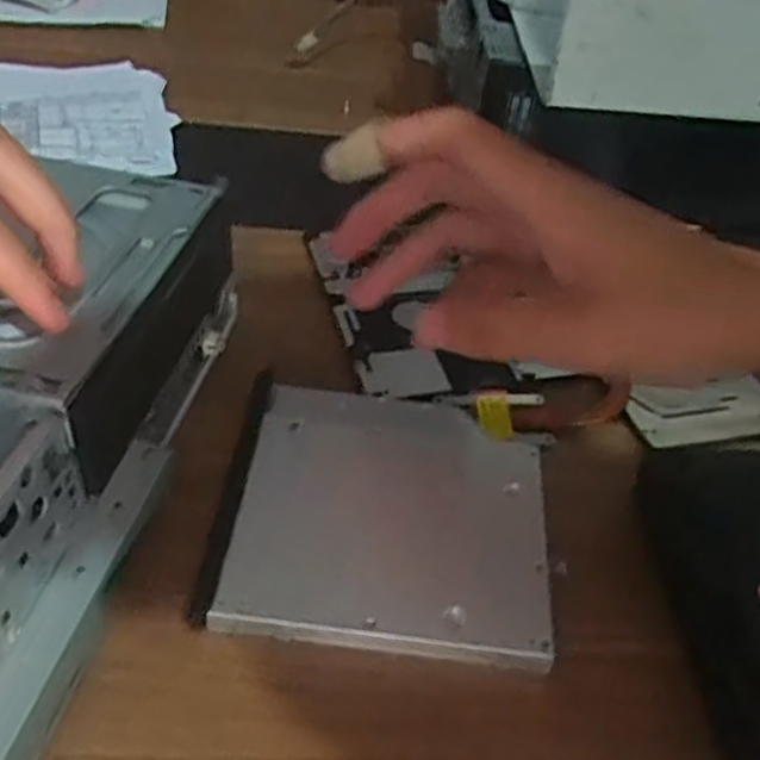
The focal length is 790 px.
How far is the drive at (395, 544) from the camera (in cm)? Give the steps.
Edges: (201, 569), (552, 614)
Real span: about 14.8 cm
Apparent span = sqrt((552 - 201)^2 + (614 - 569)^2) = 354 px
Distance = focal length * real span / apparent span = 790 * 14.8 / 354 = 33.0 cm
